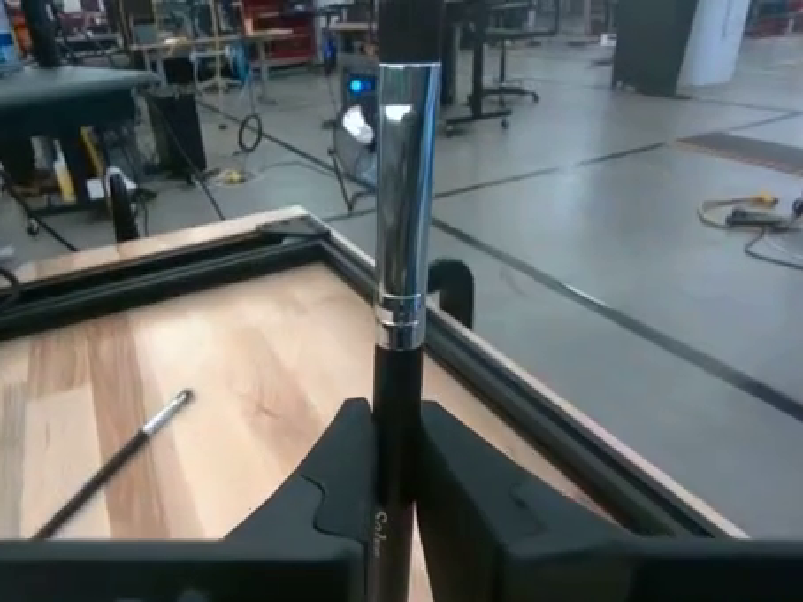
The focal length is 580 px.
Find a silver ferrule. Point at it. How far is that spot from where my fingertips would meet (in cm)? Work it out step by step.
Where the fingertips would meet: at (393, 419), depth ≈ 10.9 cm
Silver ferrule: at (409, 80), depth ≈ 8.0 cm
Forward = object depth - fingertip depth = 8.0 - 10.9 = -2.9 cm
Right of the fingertips ≈ -0.1 cm
Down from the fingertips ≈ -5.2 cm
Straight-line distance = √(forward² + right² + down²) = √((-2.9)² + (-0.1)² + (-5.2)²) = 6.0 cm
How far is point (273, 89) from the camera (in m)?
5.653
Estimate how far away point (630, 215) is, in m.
2.819
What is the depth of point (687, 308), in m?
2.047
